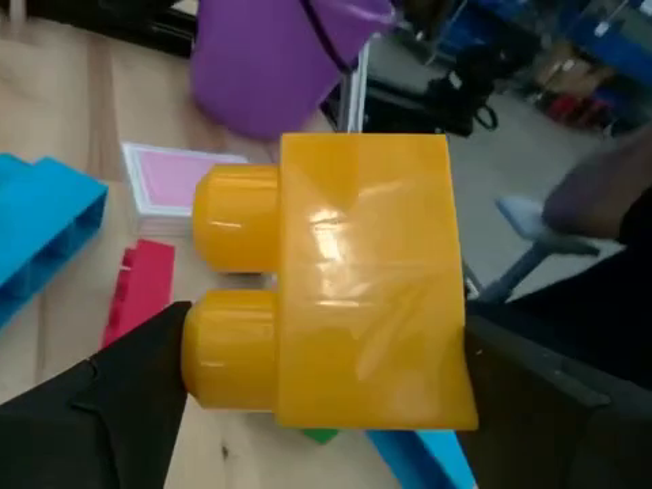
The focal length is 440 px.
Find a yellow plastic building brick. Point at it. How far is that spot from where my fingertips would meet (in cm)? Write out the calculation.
Where the fingertips would meet: pixel (315, 325), depth ~ 11.0 cm
Yellow plastic building brick: pixel (333, 352), depth ~ 8.8 cm
Ahead = object depth - fingertip depth = 8.8 - 11.0 = -2.2 cm
Right of the fingertips ~ 0.2 cm
Down from the fingertips ~ 0.2 cm
Distance = sqrt(ahead**2 + right**2 + down**2) = sqrt((-2.2)**2 + 0.2**2 + 0.2**2) = 2.2 cm
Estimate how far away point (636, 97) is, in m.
4.744
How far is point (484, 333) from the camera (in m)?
0.085
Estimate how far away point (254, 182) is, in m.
0.101
